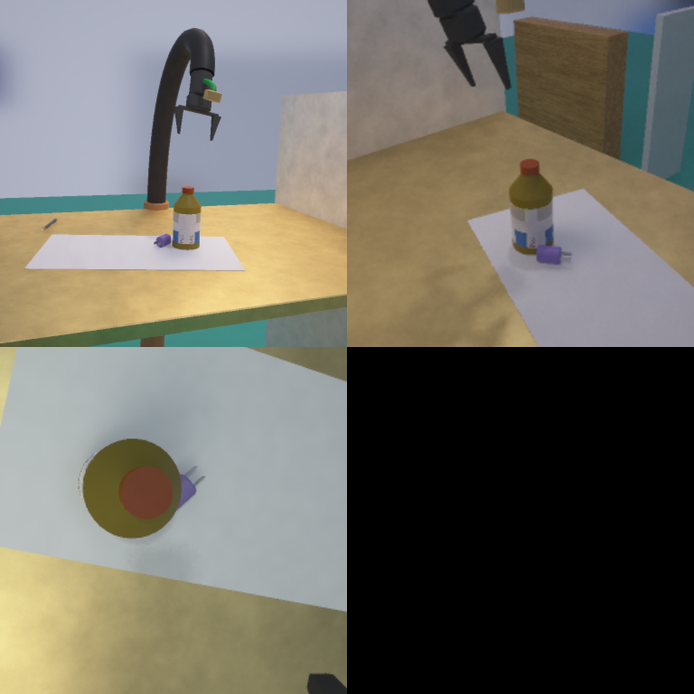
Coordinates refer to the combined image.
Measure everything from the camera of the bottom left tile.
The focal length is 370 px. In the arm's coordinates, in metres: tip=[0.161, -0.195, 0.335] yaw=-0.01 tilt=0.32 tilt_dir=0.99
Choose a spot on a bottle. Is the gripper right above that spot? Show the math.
Bottle: pixel (135, 487)
Going straight down, the gripper lands at: (85, 526)
Offset right in the image ≈ 0.023 m
Offset up in the image ≈ 0.043 m
Image right, in the arm's axes = (cos(yaw), sin(yaw)) = (cos(-0.01), sin(-0.01)) = (1.000, -0.010)
Image up, in the arm's axes = (-sin(yaw), cos(yaw)) = (0.010, 1.000)
Move = offset right * image right + offset up * image up = 0.023 * (1.000, -0.010) + 0.043 * (0.010, 1.000) = (0.023, 0.043) m
Goal = tip + move = (0.161, -0.195) + (0.023, 0.043) = (0.184, -0.152) m
Length of the move = sqrt(0.023^2 + 0.043^2) = 0.049 m
Lined up (within 0.02 m)? 0.049 >= 0.02, so no
